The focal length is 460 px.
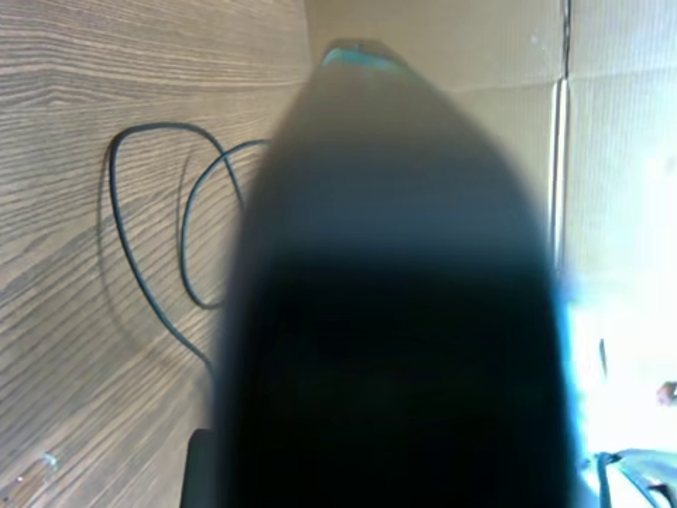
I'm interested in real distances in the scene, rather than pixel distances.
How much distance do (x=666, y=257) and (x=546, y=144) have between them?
0.296 m

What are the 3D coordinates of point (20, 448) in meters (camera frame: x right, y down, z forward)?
(-0.192, 0.117, 0.265)

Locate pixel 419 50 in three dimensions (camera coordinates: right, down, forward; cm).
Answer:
(14.3, -36.2, 82.0)

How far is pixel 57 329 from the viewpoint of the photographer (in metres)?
0.294

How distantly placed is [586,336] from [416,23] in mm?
676

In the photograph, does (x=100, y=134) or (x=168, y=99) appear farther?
(x=168, y=99)

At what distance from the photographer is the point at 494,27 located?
0.776 m

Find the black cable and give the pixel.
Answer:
(137,274)

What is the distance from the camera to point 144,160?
388 millimetres

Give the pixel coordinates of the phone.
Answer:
[360,61]

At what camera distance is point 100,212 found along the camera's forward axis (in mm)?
337

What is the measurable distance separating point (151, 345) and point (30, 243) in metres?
0.142

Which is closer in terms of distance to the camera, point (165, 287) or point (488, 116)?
point (165, 287)

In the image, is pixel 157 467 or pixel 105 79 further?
pixel 157 467

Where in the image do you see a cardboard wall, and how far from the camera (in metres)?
(656,170), 0.792 metres

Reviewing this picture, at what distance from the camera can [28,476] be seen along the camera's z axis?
269mm

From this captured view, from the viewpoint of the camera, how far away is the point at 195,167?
18.29 inches

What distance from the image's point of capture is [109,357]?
33.9cm

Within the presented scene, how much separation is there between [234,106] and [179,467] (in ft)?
1.324

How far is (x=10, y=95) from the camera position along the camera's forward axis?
0.268 meters
